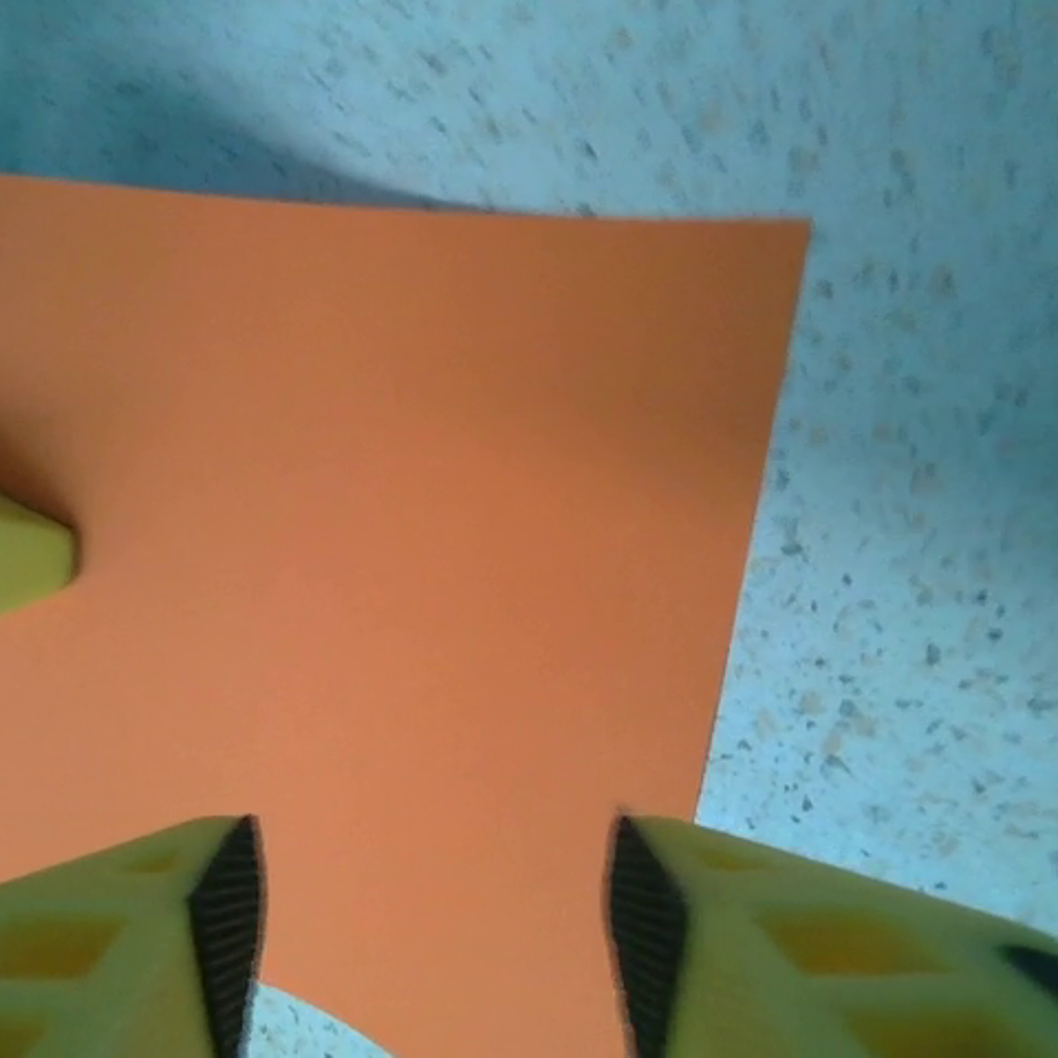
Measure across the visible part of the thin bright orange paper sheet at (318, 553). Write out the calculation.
True span ≈ 19.3 cm
Endpoints: (291, 990), (340, 209)
Apparent span = √((340 − 291)² + (990 − 209)²) = 783 px
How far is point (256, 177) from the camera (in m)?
0.211
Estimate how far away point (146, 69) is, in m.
0.233
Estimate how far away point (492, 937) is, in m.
0.188
